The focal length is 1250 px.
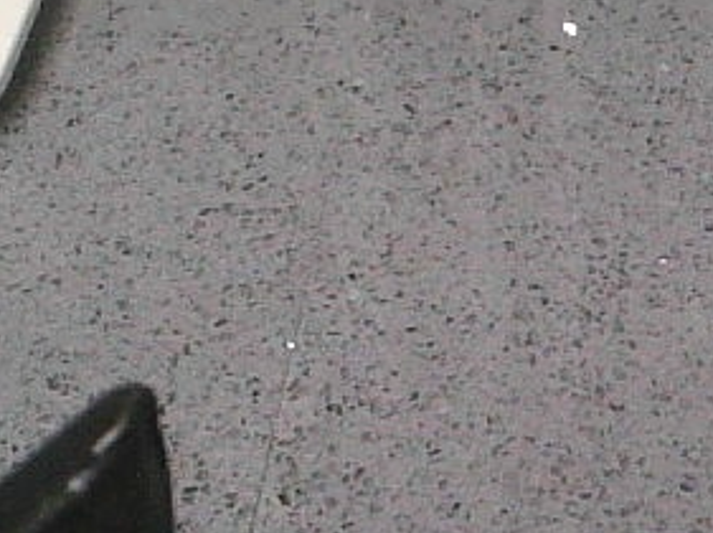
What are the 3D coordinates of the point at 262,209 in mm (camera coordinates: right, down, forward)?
(-25, -16, 348)

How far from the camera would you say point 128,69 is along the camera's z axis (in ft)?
1.228

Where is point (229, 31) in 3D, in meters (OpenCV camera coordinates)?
(-0.038, -0.071, 0.379)

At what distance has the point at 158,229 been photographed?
1.138 ft

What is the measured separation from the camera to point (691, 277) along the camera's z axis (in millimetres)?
329

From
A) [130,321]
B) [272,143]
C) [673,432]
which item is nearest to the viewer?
[673,432]

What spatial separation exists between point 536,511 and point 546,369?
0.036m

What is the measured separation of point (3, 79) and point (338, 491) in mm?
151

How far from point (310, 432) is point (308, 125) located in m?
0.092

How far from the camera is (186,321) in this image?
0.333m

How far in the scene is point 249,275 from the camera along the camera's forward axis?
0.338 m

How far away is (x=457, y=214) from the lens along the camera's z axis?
1.126 feet

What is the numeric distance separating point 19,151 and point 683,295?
0.187 metres

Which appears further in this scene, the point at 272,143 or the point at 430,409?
the point at 272,143

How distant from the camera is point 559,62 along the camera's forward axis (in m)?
0.367

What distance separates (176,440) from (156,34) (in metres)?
0.129

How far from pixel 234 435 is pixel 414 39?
131 mm

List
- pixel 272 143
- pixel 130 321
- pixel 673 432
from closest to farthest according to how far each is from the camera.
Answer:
pixel 673 432 < pixel 130 321 < pixel 272 143

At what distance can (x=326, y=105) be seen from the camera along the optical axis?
36.4 cm

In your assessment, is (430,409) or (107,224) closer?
(430,409)

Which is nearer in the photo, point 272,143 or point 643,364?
point 643,364

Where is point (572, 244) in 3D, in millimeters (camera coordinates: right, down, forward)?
(58, -5, 336)

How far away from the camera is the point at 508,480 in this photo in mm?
306
